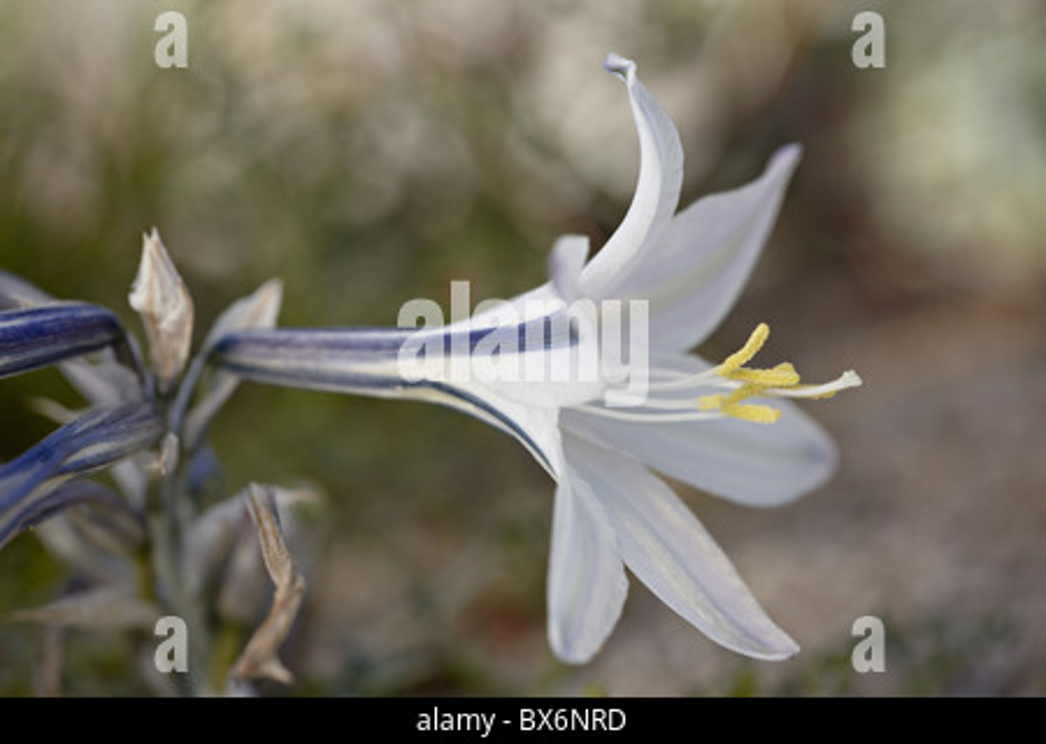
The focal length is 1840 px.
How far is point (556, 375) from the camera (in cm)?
20.5
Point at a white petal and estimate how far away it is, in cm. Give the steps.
Location: (724, 452)
Edge pixels: (561, 424), (833, 466)
Apparent span = √((833 − 561)² + (466 − 424)²) = 275 px
Physical span ≈ 3.5 cm
Distance = focal length × physical span ÷ apparent span = 1840 × 3.5 ÷ 275 = 23.4 cm
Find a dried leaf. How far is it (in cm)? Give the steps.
Location: (282, 596)
Edge pixels: (270, 677), (273, 491)
Apparent span = √((273 − 270)² + (677 − 491)²) = 186 px
Physical span ≈ 2.1 cm
Distance = focal length × physical span ÷ apparent span = 1840 × 2.1 ÷ 186 = 20.8 cm
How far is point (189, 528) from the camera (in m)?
0.23
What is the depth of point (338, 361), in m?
0.22
